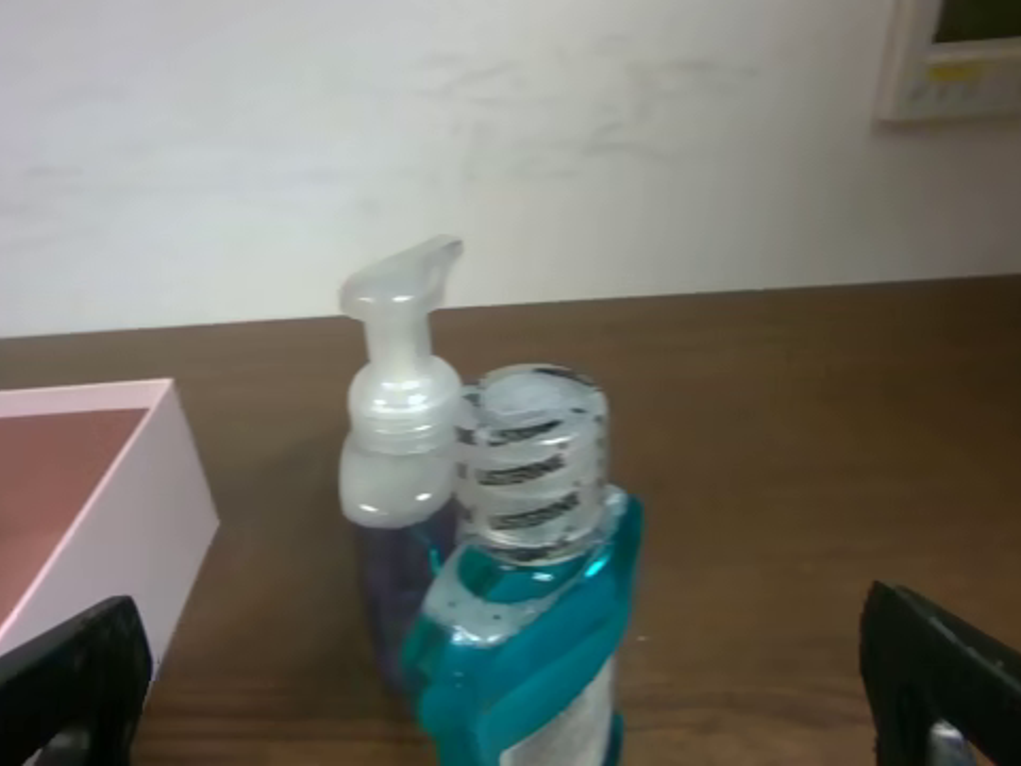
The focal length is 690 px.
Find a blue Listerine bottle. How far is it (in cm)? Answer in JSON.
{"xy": [513, 639], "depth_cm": 14.3}
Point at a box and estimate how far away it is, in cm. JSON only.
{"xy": [7, 507], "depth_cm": 37.1}
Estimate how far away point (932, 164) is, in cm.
57.2
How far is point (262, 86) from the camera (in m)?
0.535
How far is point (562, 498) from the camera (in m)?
0.140
